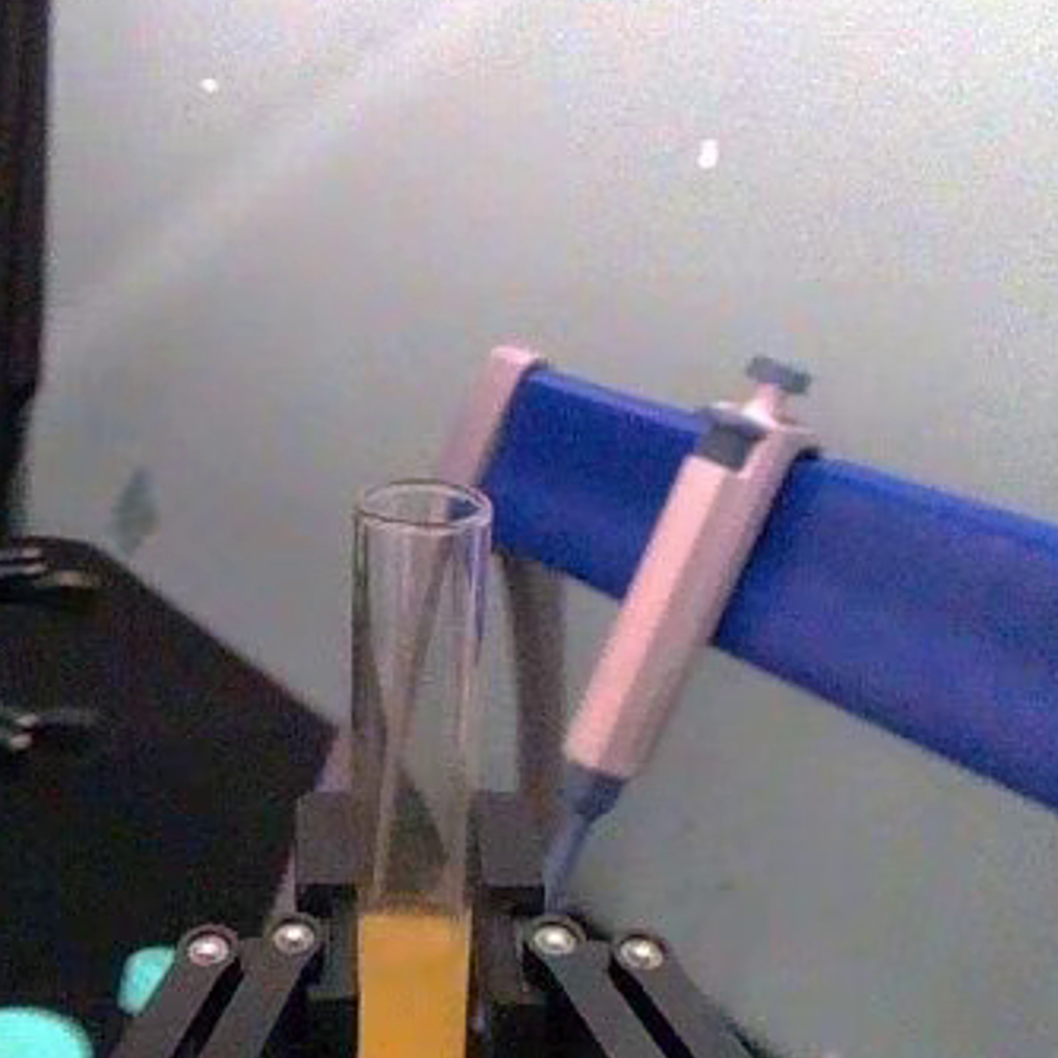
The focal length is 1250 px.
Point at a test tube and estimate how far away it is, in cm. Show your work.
Position in the image: (422, 530)
Opposite edges: (352, 780), (470, 784)
Size in the image = sqrt((470 - 352)^2 + (784 - 780)^2) = 118 px
Real size: about 1.3 cm
Distance from the camera = focal length * real size / size in the image = 1250 * 1.3 / 118 = 13.8 cm
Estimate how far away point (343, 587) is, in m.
0.76
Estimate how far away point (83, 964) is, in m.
0.51
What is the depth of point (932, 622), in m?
0.34
